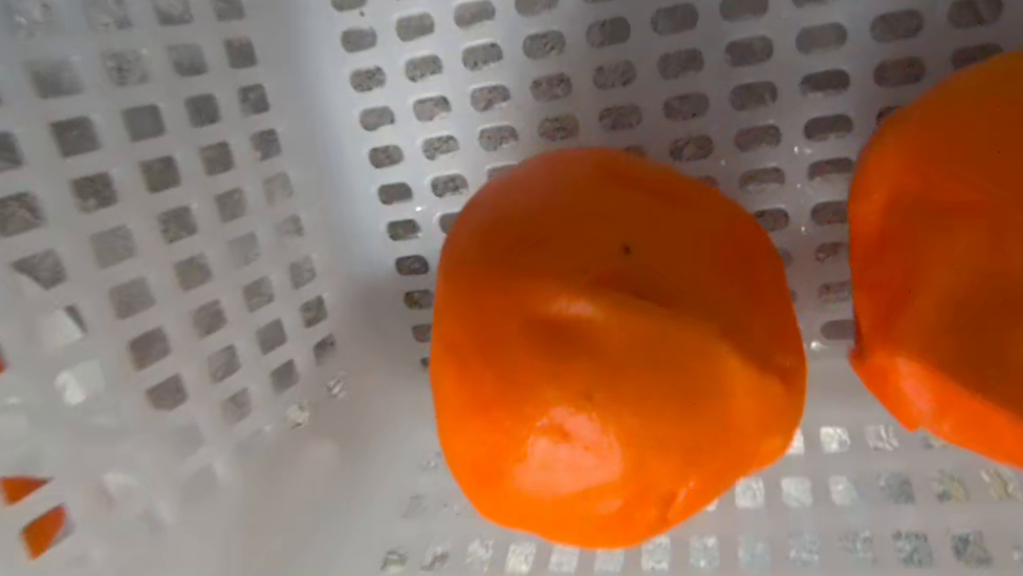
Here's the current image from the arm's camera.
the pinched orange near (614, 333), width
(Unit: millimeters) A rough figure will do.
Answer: 67
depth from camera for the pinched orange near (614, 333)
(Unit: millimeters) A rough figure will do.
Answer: 115
